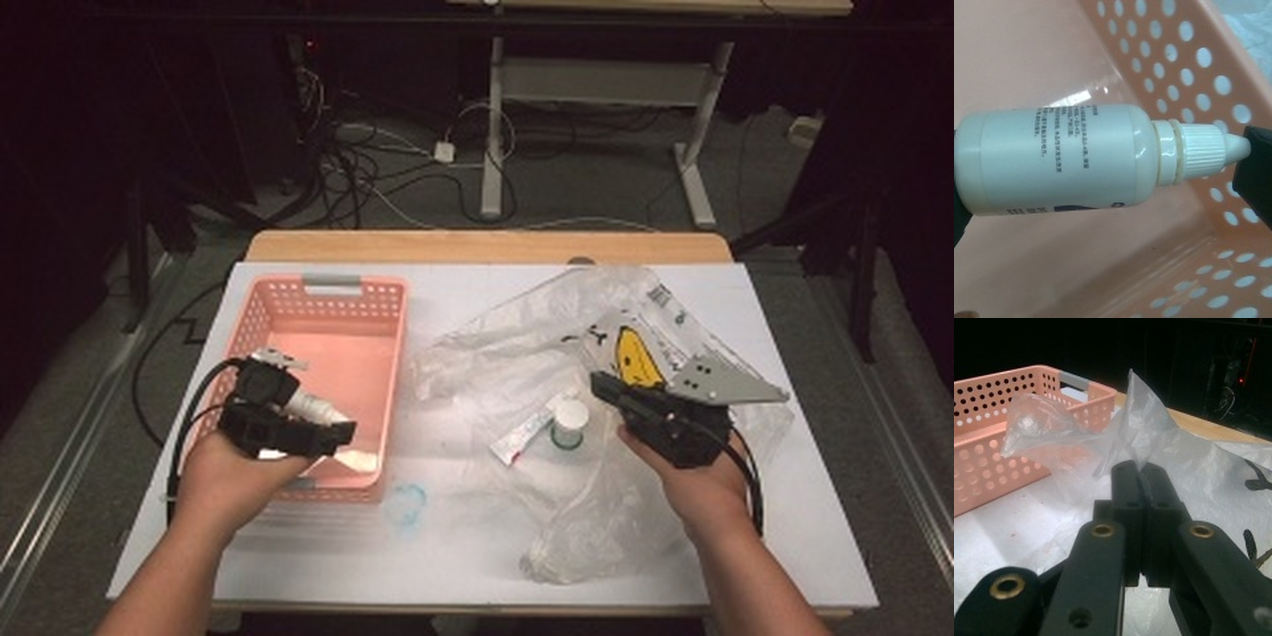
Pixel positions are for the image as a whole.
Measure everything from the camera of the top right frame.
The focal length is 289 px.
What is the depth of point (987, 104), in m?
0.178
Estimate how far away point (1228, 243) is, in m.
0.161
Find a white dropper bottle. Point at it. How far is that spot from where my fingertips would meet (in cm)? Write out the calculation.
Where the fingertips would meet: pixel (1107, 146), depth ≈ 10.8 cm
White dropper bottle: pixel (1079, 159), depth ≈ 6.8 cm
Ahead = object depth − fingertip depth = 6.8 − 10.8 = -4.0 cm
Right of the fingertips ≈ -0.8 cm
Down from the fingertips ≈ 0.5 cm
Straight-line distance = √(ahead² + right² + down²) = √((-4.0)² + (-0.8)² + 0.5²) = 4.1 cm
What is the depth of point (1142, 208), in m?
0.175
